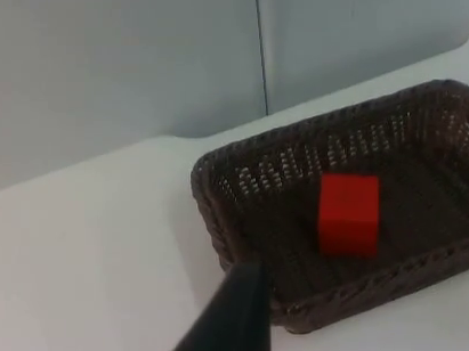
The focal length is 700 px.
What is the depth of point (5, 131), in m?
0.669
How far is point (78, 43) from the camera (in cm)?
64.7
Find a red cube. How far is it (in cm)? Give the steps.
Location: (349, 196)
Edges: (348, 174), (348, 254)
Size in the image = 254 - 174 = 80 px
Actual size ≈ 6.8 cm
Distance from the camera = focal length · actual size / size in the image = 700 · 6.8 / 80 = 59.5 cm
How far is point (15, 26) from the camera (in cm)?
60.9
